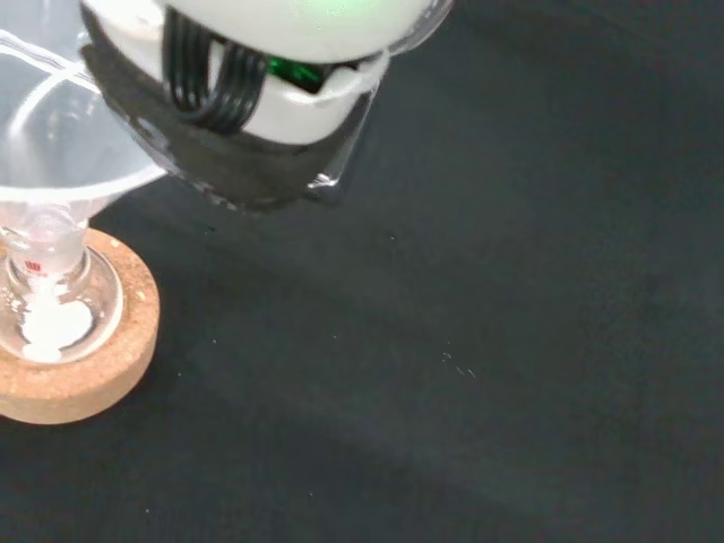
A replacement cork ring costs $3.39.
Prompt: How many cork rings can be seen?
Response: One cork ring

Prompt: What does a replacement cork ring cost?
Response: $3.39

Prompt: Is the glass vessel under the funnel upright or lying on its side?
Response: Upright

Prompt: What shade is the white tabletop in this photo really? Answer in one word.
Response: Black

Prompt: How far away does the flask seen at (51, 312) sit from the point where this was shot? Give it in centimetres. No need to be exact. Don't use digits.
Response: Twenty-six centimetres.

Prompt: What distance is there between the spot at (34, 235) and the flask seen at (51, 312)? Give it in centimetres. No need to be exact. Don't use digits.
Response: Five centimetres.

